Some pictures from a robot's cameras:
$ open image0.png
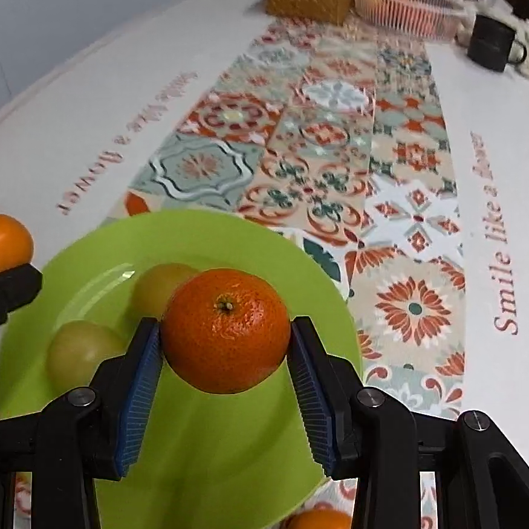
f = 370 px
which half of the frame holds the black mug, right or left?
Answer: right
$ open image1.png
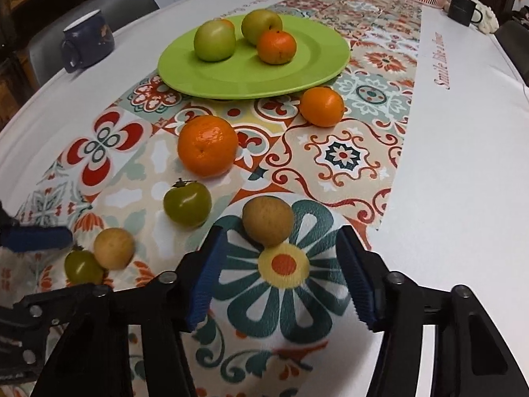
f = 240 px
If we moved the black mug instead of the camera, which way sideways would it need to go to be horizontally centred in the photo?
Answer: right
